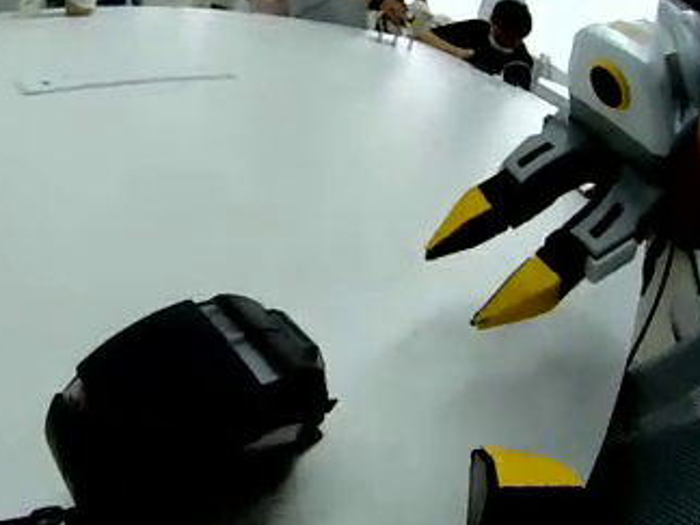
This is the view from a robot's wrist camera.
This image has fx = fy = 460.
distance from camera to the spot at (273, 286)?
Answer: Roughly 27cm from the viewpoint.
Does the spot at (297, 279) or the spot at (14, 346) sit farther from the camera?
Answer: The spot at (297, 279) is the farther one.
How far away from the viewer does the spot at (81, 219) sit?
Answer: It's roughly 26cm from the lens.
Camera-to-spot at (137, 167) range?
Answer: Maybe 33cm.
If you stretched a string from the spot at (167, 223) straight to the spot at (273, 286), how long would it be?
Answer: Looks like 9cm.
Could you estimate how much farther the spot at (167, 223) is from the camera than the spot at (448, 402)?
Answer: About 4cm.
